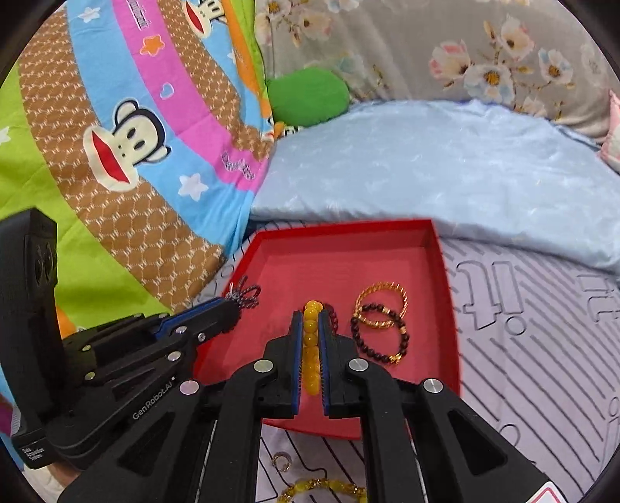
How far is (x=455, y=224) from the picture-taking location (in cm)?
27.1

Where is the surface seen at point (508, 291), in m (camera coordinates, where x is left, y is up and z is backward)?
(-0.229, -0.036, -0.208)

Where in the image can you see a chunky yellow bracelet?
(322,490)

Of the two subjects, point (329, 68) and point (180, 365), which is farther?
point (329, 68)

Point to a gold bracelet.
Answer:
(382, 304)

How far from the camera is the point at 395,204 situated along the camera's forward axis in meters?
0.325

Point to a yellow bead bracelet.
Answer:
(311,348)

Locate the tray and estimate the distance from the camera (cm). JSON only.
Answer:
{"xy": [341, 267], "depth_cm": 31.1}

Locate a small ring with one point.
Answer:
[281, 462]

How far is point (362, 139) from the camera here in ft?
1.845

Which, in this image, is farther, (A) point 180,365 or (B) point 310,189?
(B) point 310,189

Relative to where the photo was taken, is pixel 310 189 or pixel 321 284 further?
pixel 310 189

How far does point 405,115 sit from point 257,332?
0.814m

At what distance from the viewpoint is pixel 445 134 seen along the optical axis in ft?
1.607

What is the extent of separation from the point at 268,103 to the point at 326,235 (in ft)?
2.319

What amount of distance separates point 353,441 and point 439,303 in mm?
157

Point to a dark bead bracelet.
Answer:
(382, 341)

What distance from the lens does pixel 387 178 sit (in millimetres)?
383

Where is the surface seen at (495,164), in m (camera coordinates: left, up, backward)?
(-0.365, 0.191, -0.343)

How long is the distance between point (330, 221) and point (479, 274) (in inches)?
9.06

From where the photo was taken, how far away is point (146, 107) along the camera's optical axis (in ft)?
1.145

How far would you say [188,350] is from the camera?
10.1 centimetres

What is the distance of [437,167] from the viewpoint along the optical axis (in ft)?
1.231
